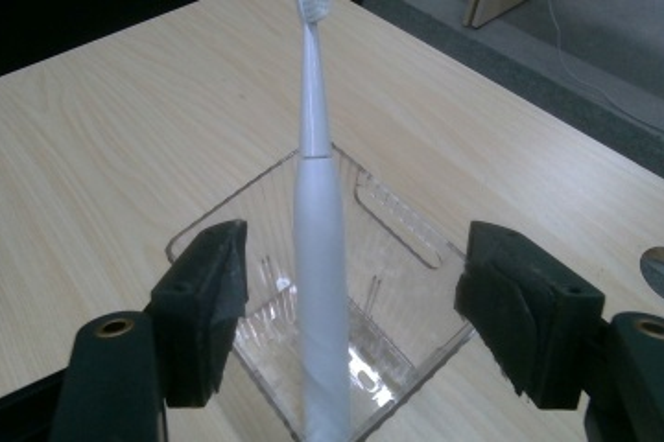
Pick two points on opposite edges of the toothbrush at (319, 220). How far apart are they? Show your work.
True size ≈ 2.2 cm
Endpoints: (293, 222), (341, 219)
Size in the image = √((341 − 293)² + (222 − 219)²) = 48 px
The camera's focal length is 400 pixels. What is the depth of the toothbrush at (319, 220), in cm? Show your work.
Depth = focal length × true size / size in the image = 400 × 2.2 / 48 = 18.3 cm
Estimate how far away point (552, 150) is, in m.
0.348
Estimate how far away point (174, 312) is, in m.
0.067
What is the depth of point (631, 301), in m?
0.270
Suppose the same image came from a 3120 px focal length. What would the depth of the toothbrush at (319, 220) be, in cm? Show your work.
Depth = focal length × true size / size in the image = 3120 × 2.2 / 48 = 143.0 cm
